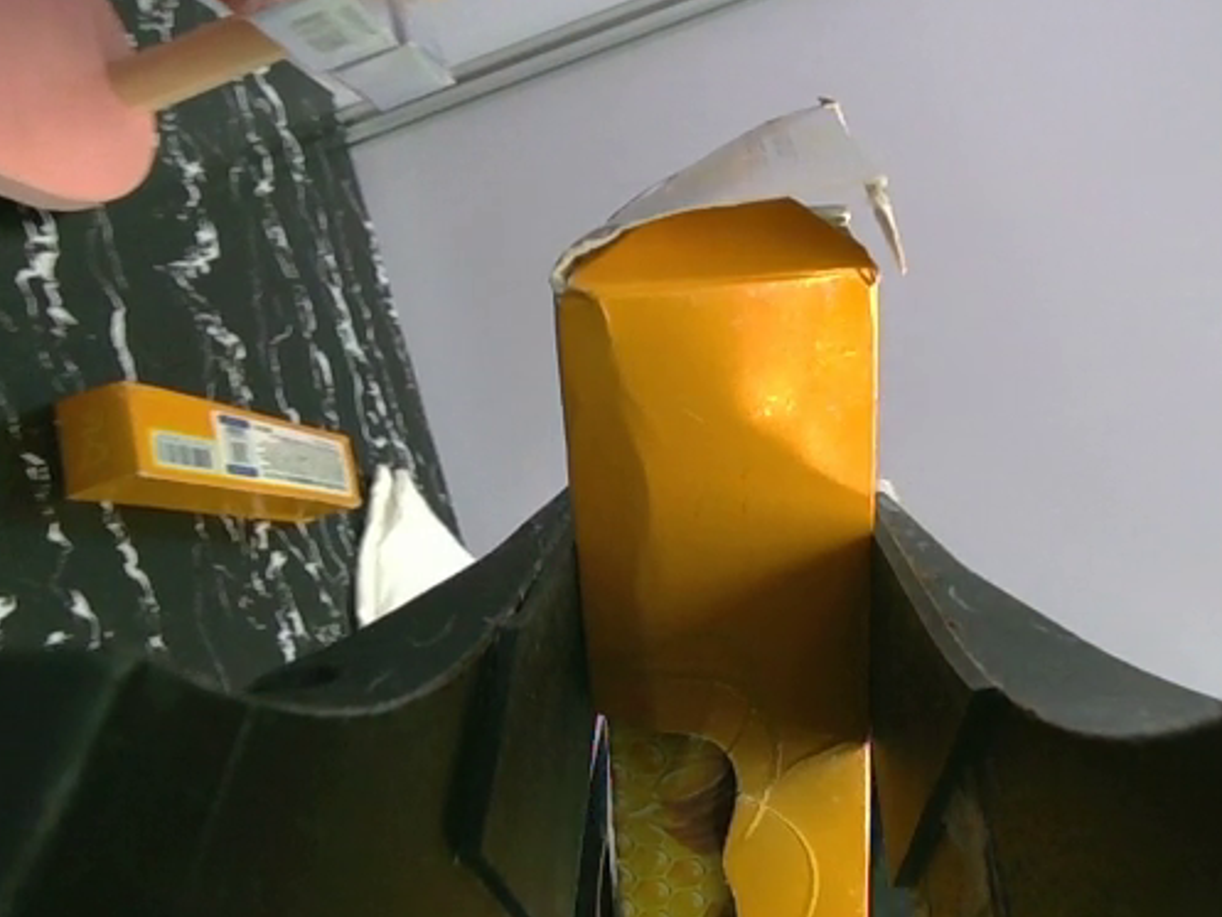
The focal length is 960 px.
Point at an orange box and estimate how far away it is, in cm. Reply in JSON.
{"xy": [138, 443], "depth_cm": 43.8}
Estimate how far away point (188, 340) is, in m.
0.56
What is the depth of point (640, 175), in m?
0.90
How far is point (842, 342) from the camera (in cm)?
11.1
